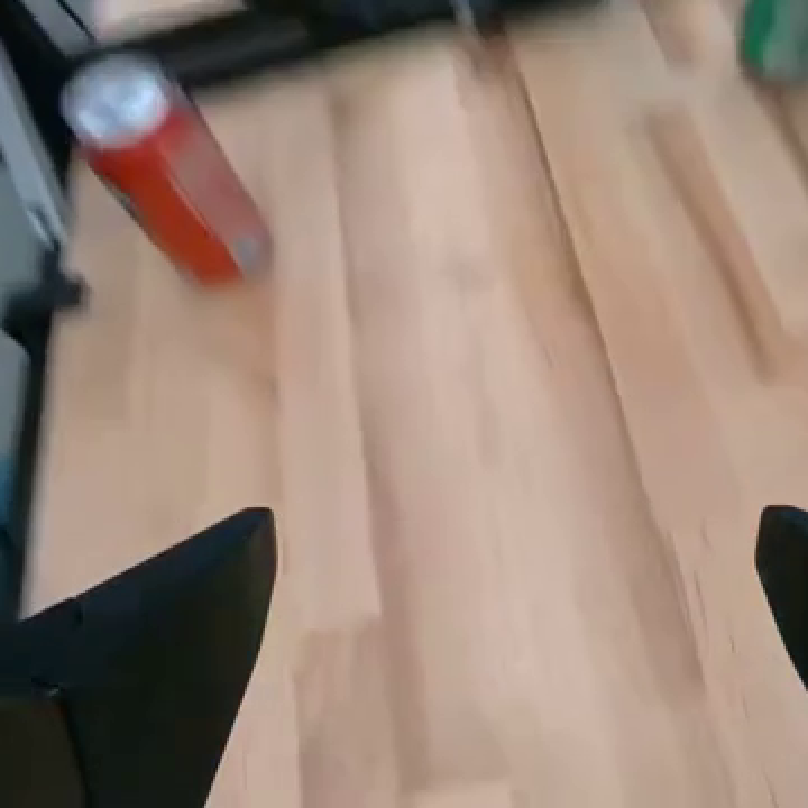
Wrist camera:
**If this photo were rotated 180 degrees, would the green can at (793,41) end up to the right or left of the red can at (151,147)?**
Left.

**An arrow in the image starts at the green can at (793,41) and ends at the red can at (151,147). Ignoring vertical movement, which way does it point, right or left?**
Left.

